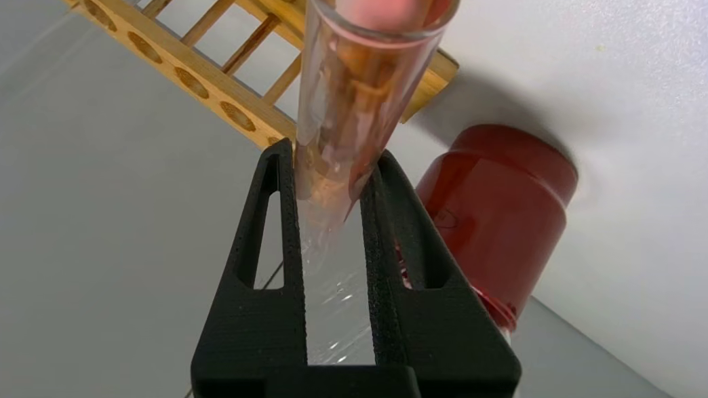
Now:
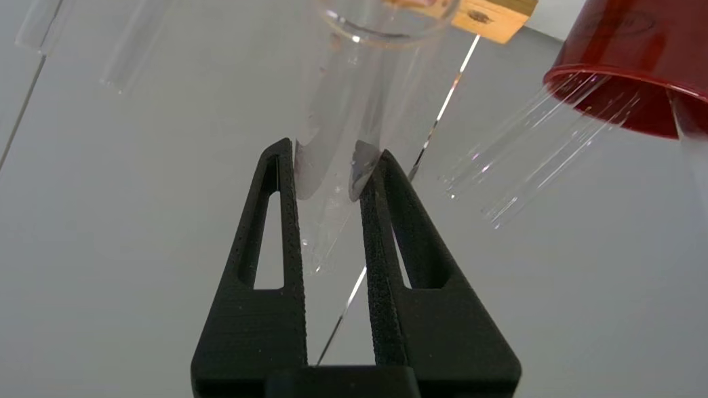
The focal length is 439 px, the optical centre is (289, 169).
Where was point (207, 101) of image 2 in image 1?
[62, 178]
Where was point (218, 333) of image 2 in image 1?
on the gripper
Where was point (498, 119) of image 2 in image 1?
[345, 260]
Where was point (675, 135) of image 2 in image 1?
hidden
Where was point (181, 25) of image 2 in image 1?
[57, 94]
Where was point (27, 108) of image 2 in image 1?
out of view
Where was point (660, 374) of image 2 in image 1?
out of view
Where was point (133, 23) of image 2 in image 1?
[3, 77]
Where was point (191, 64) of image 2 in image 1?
[56, 135]
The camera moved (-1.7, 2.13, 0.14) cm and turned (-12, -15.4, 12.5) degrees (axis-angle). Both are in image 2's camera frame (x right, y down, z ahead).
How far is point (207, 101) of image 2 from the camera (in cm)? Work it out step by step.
Same point in image 1: (62, 178)
Lens distortion: small
Corrected for the turn = (62, 178) rotated by (12, 15.4, -12.5) degrees = (192, 122)
Disparity in y = 122 - 101 = 21 px
Pixels from centre = 122 - 169 = -47 px
Depth = (focal length × move down - pixels from centre × move ahead) / disparity = (439 × 2.13 - (-47) × 0.14) / 21 = (935.07 - (-6.58)) / 21 = 941.65 / 21 = 44.8 cm
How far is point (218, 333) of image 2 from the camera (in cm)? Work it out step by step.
Same point in image 1: it moves with the camera, so can't triangulate
Depth ≈ 7.4 cm
